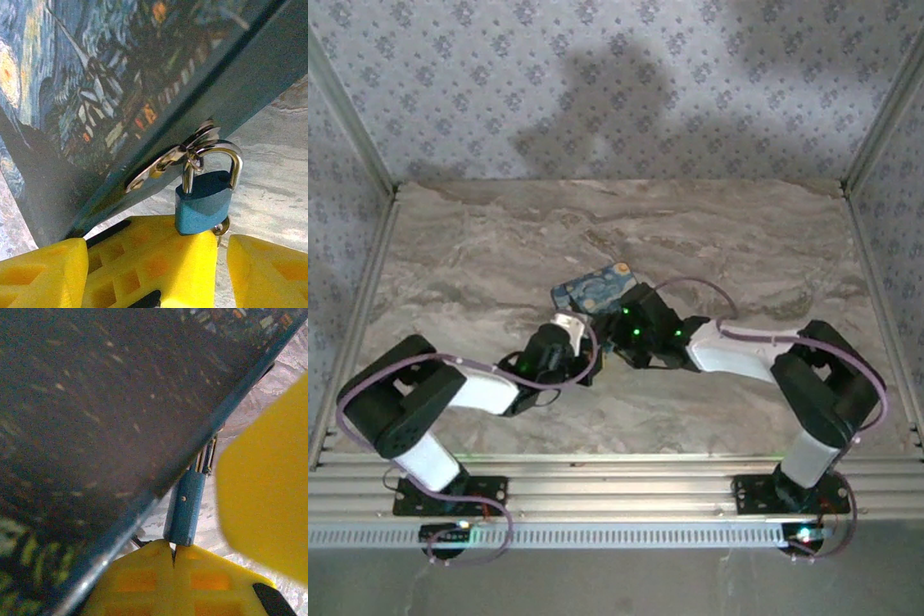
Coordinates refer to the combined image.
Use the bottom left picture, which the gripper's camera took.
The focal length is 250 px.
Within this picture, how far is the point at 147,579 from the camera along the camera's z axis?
0.070 metres

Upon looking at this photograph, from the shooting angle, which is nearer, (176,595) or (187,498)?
(176,595)

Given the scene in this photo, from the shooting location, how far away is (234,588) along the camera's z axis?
6.1 centimetres

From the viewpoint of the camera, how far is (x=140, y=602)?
5.8 centimetres

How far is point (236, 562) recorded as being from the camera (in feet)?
0.403

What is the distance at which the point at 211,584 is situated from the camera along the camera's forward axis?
0.070 metres

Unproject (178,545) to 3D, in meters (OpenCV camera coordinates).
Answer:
(0.008, 0.027, 0.081)

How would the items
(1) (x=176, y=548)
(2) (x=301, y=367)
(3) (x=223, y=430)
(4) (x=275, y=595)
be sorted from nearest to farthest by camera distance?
(4) (x=275, y=595)
(1) (x=176, y=548)
(3) (x=223, y=430)
(2) (x=301, y=367)

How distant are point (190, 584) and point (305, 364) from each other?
241 mm

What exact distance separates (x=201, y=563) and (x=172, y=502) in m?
0.022

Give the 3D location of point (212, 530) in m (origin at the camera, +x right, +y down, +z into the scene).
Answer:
(0.029, 0.034, 0.124)

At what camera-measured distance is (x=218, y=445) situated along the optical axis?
146 mm

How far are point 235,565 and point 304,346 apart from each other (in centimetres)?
25.3

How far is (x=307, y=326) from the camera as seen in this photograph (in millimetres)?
256

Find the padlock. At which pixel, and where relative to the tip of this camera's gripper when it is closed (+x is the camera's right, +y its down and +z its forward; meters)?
(185,507), offset (0.003, -0.020, -0.010)

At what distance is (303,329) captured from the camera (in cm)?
25.0

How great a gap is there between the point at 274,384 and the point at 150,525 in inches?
6.05

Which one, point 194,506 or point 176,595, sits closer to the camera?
point 176,595
